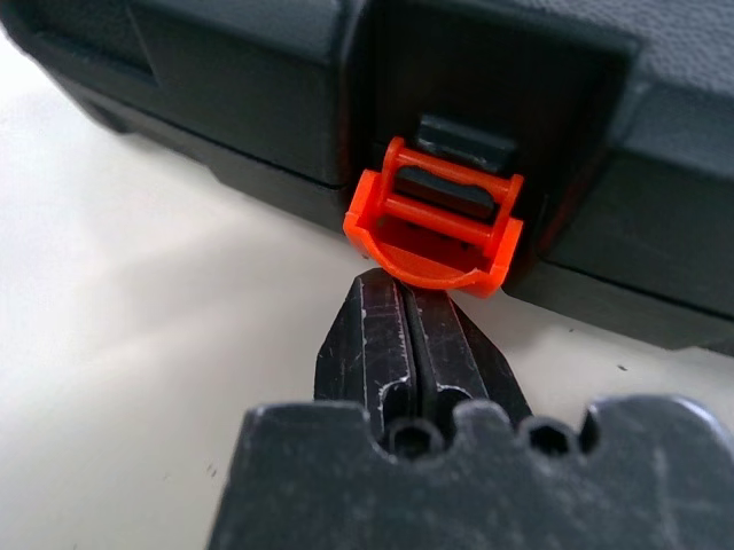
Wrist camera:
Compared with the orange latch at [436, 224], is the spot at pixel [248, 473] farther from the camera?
no
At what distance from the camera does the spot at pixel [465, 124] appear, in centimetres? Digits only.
7.5
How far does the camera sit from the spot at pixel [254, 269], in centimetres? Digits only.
11.2
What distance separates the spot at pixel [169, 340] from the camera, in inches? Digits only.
4.2
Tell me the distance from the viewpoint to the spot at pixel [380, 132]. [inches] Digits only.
3.3
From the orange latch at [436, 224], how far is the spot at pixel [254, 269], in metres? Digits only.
0.053
